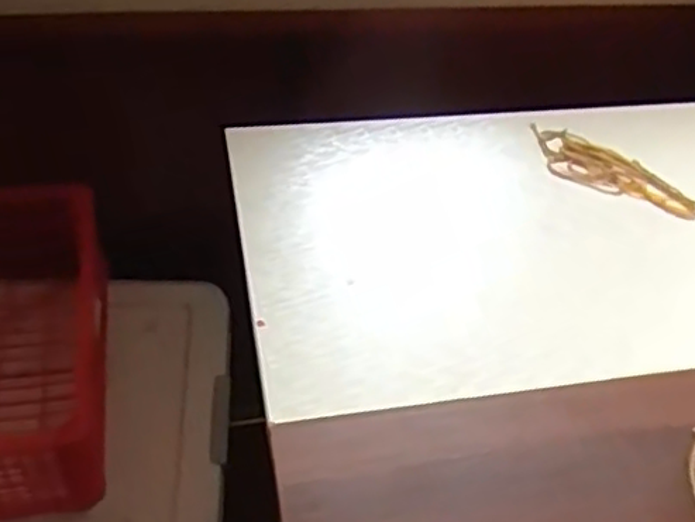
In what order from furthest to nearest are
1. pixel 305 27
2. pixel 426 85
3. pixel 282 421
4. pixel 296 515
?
1. pixel 426 85
2. pixel 305 27
3. pixel 282 421
4. pixel 296 515

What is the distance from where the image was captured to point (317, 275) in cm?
54.7

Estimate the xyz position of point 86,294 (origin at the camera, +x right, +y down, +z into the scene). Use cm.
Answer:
(-32.4, 4.1, 101.5)

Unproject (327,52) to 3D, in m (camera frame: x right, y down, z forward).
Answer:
(-0.022, -0.238, 0.923)

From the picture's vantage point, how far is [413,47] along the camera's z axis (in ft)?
3.191

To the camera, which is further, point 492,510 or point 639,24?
point 639,24

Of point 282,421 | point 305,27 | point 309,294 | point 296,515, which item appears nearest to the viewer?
point 296,515

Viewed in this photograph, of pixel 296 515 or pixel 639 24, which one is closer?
pixel 296 515

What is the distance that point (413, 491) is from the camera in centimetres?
43.7

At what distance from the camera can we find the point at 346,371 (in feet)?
1.605

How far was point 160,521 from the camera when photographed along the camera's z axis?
2.843 ft

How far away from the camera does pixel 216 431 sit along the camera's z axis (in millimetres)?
935

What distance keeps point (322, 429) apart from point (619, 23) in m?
0.786

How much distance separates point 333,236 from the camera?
22.65 inches

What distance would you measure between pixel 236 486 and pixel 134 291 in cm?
33.2

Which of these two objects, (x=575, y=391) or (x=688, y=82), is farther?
(x=688, y=82)

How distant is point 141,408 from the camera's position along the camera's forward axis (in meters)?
1.011

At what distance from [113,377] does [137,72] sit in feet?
1.287

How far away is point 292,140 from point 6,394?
0.521m

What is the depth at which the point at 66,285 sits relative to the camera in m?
1.020

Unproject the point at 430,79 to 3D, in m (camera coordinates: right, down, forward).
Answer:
(0.106, -0.230, 1.019)

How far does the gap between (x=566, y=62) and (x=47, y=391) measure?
767 millimetres

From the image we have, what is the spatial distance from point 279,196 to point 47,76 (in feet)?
1.371
